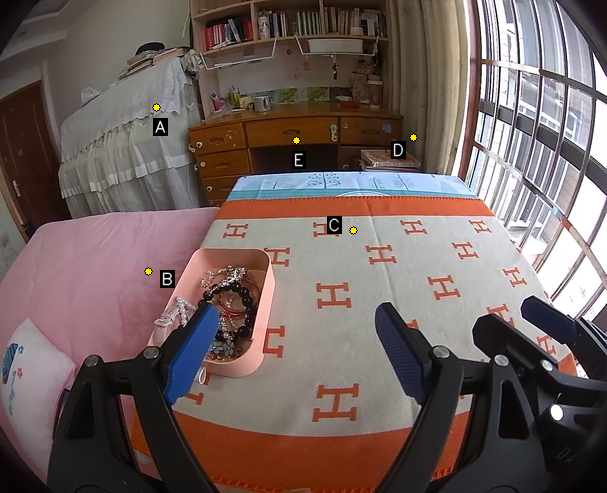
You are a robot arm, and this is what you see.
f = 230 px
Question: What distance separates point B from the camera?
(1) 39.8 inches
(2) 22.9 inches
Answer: 2

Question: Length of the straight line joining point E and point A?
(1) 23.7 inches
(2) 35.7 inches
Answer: 2

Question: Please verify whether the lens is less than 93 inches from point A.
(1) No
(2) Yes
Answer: 2

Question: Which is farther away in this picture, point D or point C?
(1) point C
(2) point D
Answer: 2

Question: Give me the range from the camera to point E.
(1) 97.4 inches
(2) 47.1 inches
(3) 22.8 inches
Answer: 2

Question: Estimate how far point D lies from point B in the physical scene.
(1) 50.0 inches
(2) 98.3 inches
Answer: 1

